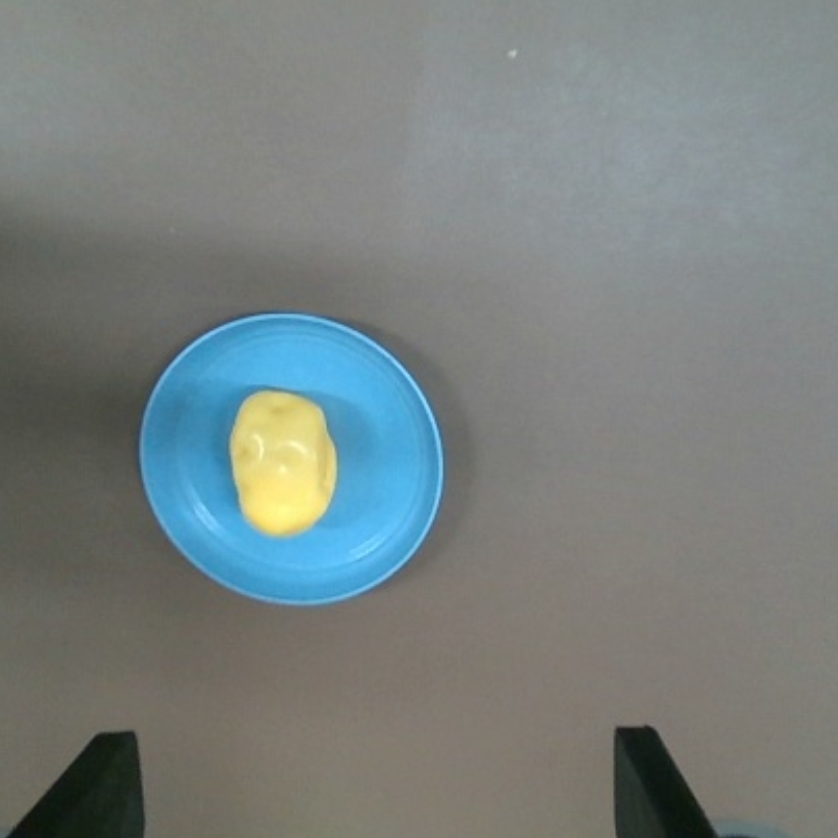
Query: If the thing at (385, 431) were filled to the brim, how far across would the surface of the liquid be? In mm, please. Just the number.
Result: 187
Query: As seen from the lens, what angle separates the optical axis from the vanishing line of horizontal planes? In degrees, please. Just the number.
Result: 74
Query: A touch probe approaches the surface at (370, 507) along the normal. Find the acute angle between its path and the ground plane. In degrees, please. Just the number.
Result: 84
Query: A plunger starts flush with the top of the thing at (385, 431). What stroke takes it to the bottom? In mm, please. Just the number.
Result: 15
